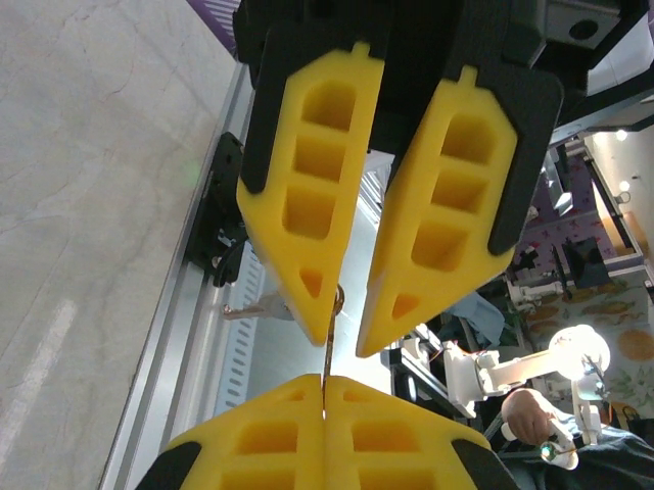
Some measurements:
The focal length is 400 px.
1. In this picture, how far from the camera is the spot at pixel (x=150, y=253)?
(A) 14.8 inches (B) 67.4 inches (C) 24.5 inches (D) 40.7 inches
(A) 14.8 inches
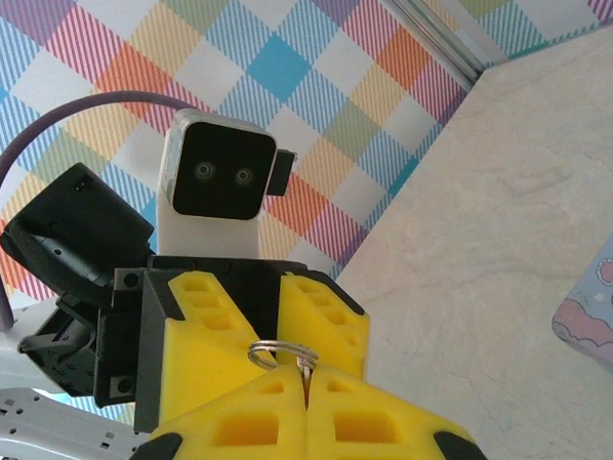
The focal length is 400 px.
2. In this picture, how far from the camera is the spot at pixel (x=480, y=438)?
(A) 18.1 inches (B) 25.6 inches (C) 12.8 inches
(C) 12.8 inches
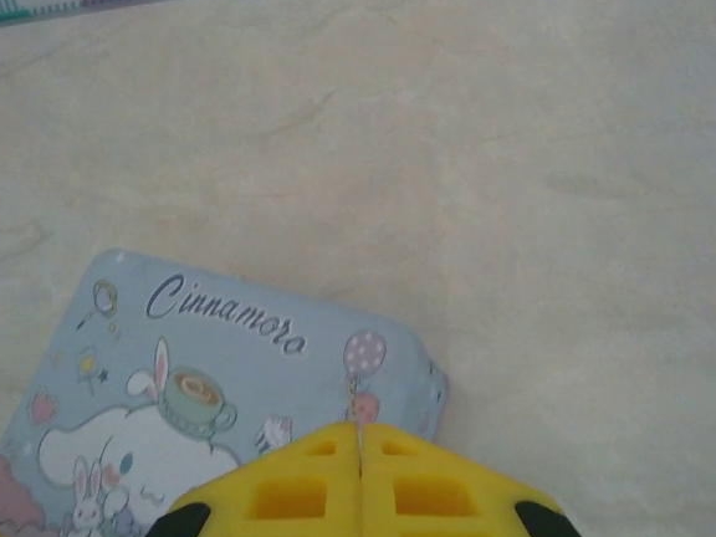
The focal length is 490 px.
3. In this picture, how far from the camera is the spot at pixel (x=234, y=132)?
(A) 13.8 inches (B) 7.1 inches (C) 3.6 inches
(A) 13.8 inches
